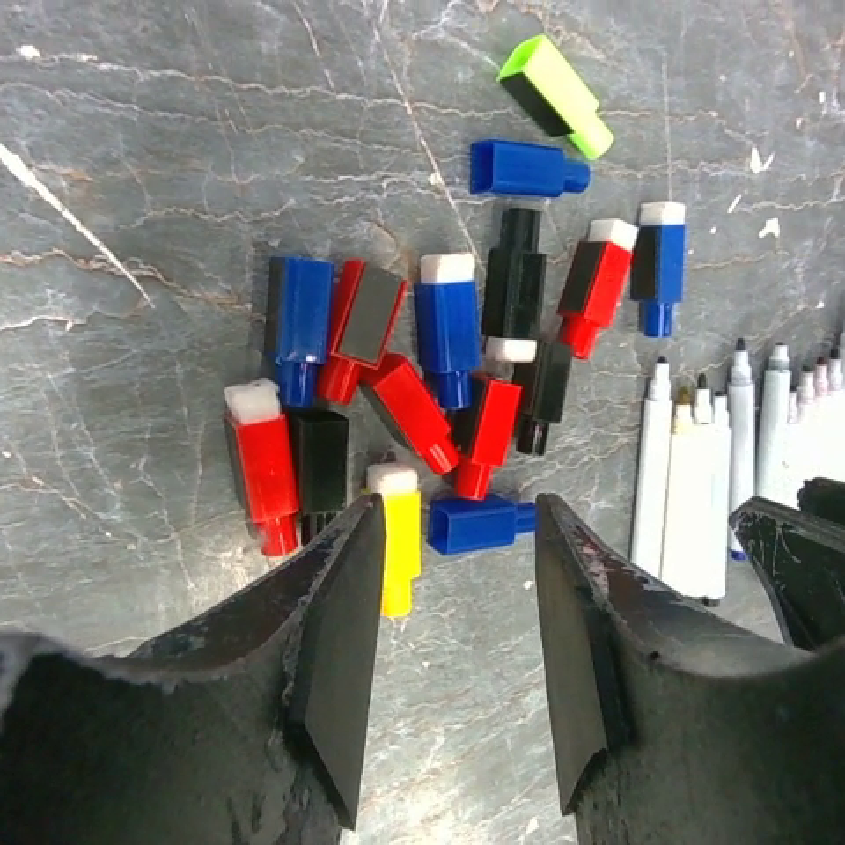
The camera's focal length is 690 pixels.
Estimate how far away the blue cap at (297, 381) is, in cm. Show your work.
True size ≈ 1.1 cm
Edges: (297, 361), (297, 407)
Size in pixels = 407 − 361 = 46 px
Depth = focal length × true size ÷ size in pixels = 690 × 1.1 ÷ 46 = 16.5 cm
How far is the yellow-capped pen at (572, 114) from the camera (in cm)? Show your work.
True size ≈ 3.6 cm
Edges: (514, 50), (605, 150)
Size in pixels = √((605 − 514)² + (150 − 50)²) = 135 px
Depth = focal length × true size ÷ size in pixels = 690 × 3.6 ÷ 135 = 18.4 cm
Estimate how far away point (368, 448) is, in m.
0.182
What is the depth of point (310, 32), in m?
0.154
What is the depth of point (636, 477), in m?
0.238
